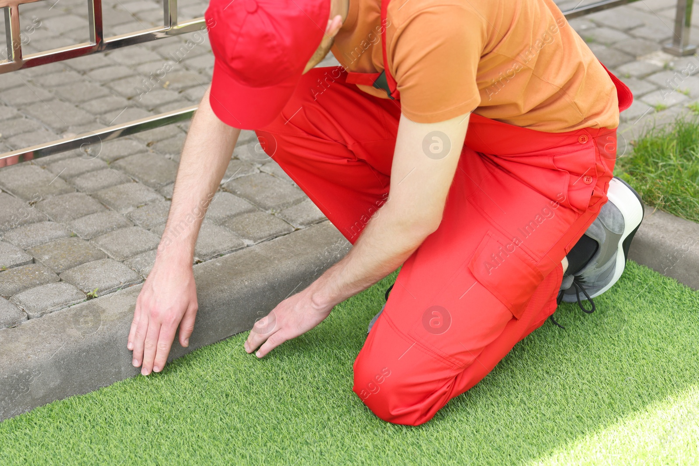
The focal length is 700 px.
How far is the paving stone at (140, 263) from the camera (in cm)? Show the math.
Opposite edges: (124, 262), (154, 262)
Physical size ≈ 10.9 cm
Apparent size = 154 − 124 = 30 px
Distance from the camera = focal length × physical size ÷ apparent size = 700 × 10.9 ÷ 30 = 254.3 cm
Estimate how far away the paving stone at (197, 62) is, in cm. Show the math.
Opposite edges: (184, 61), (214, 61)
Physical size ≈ 18.2 cm
Apparent size = 214 − 184 = 30 px
Distance from the camera = focal length × physical size ÷ apparent size = 700 × 18.2 ÷ 30 = 424.7 cm
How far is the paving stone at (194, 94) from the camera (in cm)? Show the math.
Opposite edges: (184, 91), (209, 91)
Physical size ≈ 13.8 cm
Apparent size = 209 − 184 = 25 px
Distance from the camera = focal length × physical size ÷ apparent size = 700 × 13.8 ÷ 25 = 386.4 cm
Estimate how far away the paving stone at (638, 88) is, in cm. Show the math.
Opposite edges: (621, 78), (656, 88)
Physical size ≈ 21.8 cm
Apparent size = √((656 − 621)² + (88 − 78)²) = 36 px
Distance from the camera = focal length × physical size ÷ apparent size = 700 × 21.8 ÷ 36 = 423.9 cm
